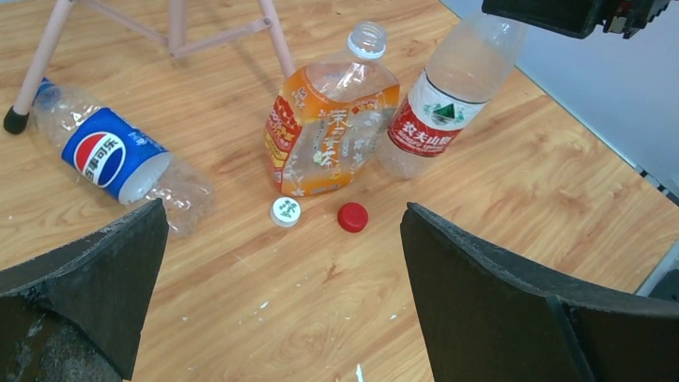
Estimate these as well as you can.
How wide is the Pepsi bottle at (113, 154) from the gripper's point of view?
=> 6.3 cm
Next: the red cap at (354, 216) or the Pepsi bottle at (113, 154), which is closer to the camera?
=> the Pepsi bottle
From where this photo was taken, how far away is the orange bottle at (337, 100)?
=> 33.4 cm
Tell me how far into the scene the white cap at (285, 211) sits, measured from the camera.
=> 41.5 cm
